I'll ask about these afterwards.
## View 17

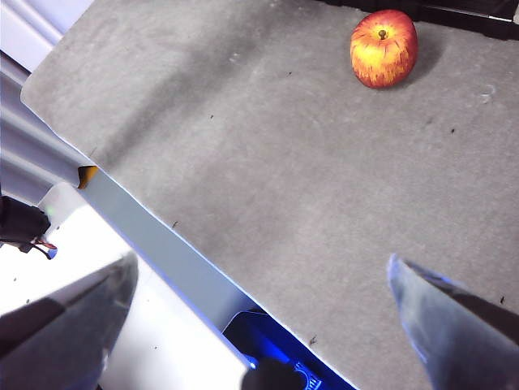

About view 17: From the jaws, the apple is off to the right as seen in the photo.
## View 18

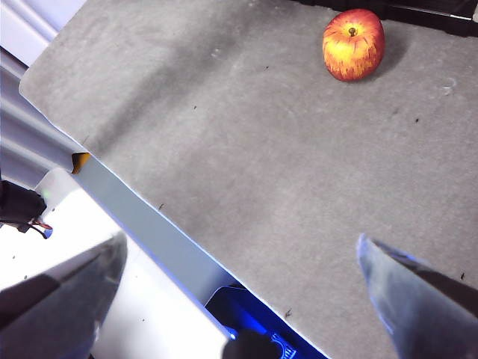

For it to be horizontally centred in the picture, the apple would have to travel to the left.
